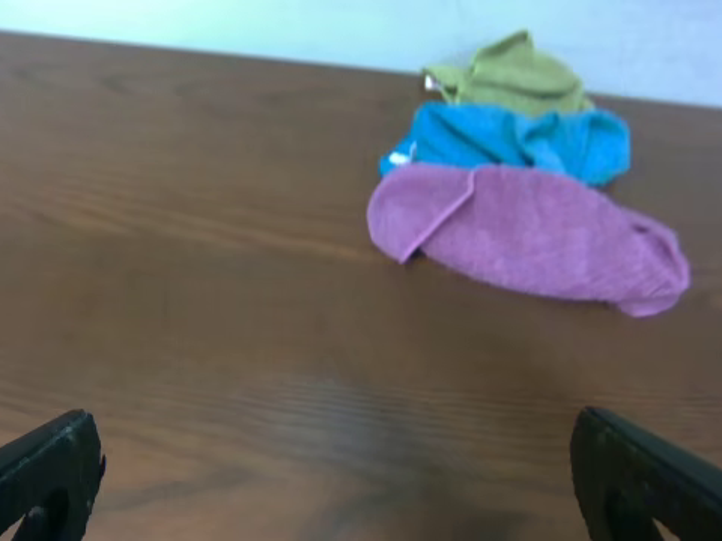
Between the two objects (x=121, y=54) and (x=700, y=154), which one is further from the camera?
(x=121, y=54)

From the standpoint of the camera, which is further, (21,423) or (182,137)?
(182,137)

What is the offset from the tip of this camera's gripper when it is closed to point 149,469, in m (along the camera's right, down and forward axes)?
(-0.117, 0.082, 0.182)

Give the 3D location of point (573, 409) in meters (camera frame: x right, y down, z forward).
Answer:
(0.141, 0.093, 0.334)

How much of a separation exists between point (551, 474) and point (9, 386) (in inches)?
13.62

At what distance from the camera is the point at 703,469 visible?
71 millimetres

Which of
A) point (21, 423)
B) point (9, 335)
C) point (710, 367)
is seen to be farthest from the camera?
point (710, 367)

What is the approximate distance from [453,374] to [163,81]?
482 mm

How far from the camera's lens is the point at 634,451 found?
0.08 metres

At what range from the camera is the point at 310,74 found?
2.002 feet

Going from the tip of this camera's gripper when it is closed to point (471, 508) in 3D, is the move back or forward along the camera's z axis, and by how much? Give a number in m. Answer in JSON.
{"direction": "forward", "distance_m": 0.190}

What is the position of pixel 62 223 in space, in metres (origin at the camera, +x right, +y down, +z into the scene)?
(-0.256, -0.041, 0.399)

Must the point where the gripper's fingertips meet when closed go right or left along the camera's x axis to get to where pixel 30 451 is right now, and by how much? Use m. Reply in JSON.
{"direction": "left", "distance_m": 0.044}

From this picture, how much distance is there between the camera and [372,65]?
25.18 inches

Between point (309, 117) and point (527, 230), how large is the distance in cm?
27.8

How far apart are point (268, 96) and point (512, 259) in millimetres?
346

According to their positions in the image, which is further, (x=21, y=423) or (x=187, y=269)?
(x=187, y=269)

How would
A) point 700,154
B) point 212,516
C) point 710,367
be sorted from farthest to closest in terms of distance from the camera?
point 700,154 → point 710,367 → point 212,516

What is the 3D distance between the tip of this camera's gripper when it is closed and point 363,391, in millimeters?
237

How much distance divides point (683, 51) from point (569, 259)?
1.280 ft

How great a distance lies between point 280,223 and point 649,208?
35.5 cm

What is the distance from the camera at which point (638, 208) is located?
48.7cm

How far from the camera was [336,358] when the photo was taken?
1.119 feet

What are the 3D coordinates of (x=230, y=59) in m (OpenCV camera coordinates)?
(-0.169, -0.275, 0.620)

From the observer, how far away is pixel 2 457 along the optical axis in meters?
0.07

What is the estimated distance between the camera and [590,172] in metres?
0.47

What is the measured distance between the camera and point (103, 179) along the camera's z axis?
0.44 m
